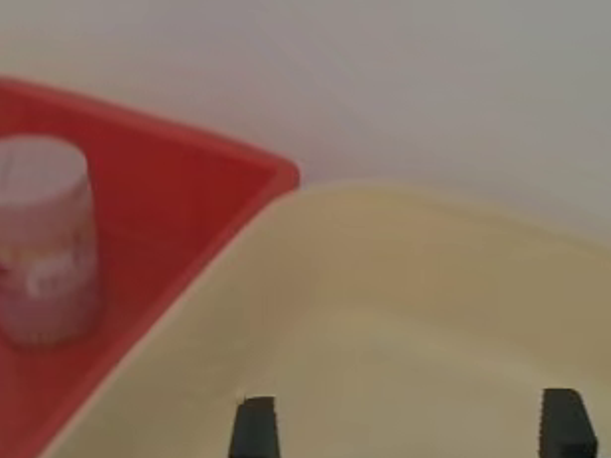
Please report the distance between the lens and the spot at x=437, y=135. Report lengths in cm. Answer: about 40 cm
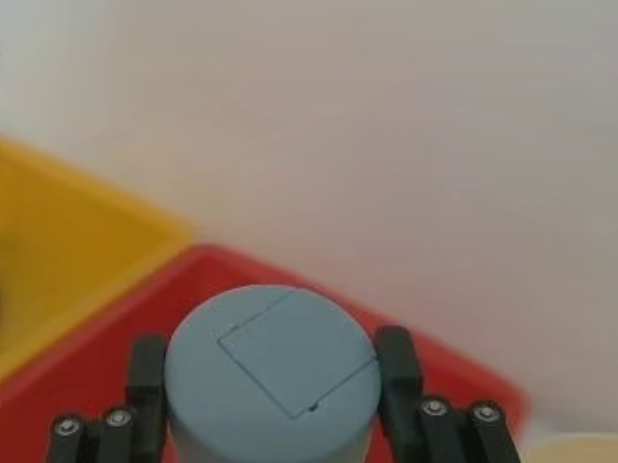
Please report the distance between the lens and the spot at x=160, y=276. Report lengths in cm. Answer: about 30 cm
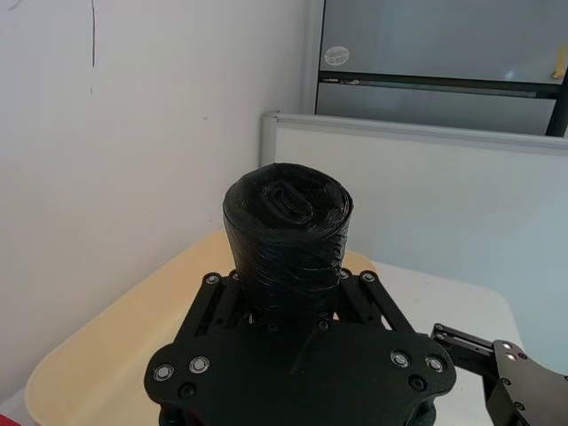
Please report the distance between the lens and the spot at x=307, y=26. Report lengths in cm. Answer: about 93 cm
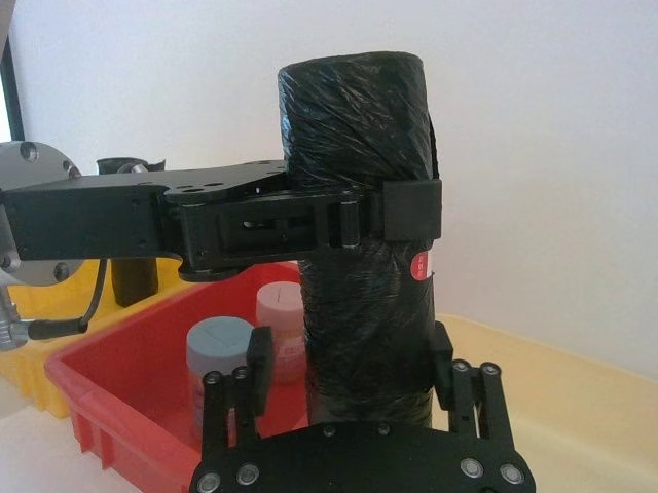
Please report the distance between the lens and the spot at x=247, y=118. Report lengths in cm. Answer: about 48 cm
